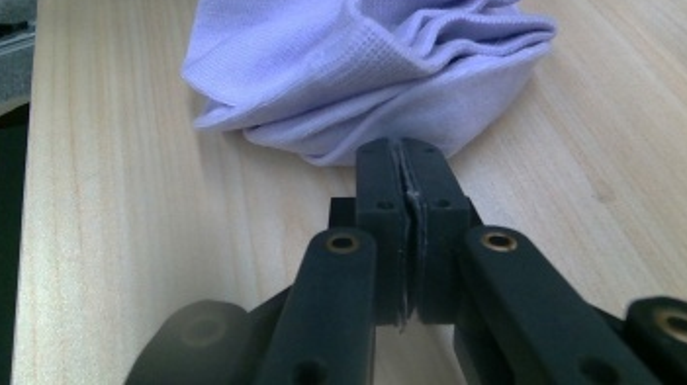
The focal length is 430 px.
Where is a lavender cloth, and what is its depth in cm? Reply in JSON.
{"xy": [365, 40], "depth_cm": 8.1}
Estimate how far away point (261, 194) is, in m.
0.118
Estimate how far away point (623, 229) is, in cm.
10.6
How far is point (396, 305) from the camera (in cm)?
7.3
